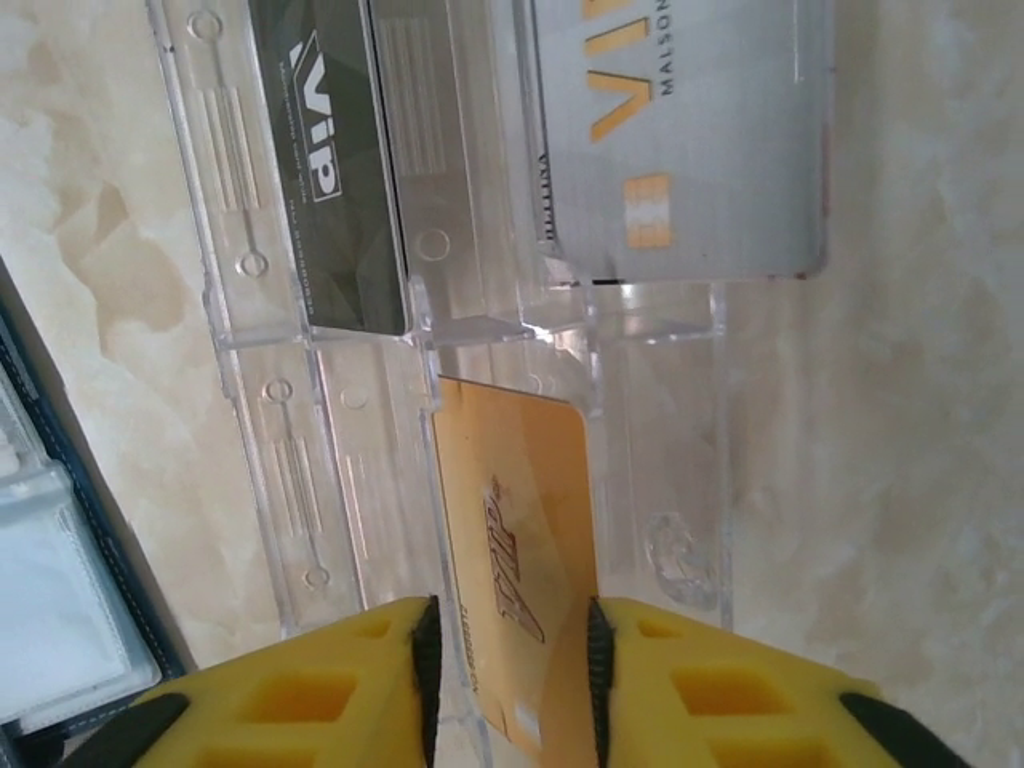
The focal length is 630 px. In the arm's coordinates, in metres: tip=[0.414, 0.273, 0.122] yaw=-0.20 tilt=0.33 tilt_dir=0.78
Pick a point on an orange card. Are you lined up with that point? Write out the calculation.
Orange card: at (512, 512)
Spot straight below the gripper: (482, 537)
Gap right in the picture: about 0.006 m
Gap up in the picture: about 0.007 m
Picture right, in the arm's axes = (cos(yaw), sin(yaw)) = (cos(-0.20), sin(-0.20)) = (0.980, -0.199)
Picture up, in the arm's axes = (-sin(yaw), cos(yaw)) = (0.199, 0.980)
Move = gap right * picture right + gap up * picture up = 0.006 * (0.980, -0.199) + 0.007 * (0.199, 0.980) = (0.007, 0.006) m
Goal = tip + move = (0.414, 0.273) + (0.007, 0.006) = (0.421, 0.279) m
Length of the move = sqrt(0.007^2 + 0.006^2) = 0.009 m
Lined up (within 0.02 m)? 0.009 < 0.02, so yes
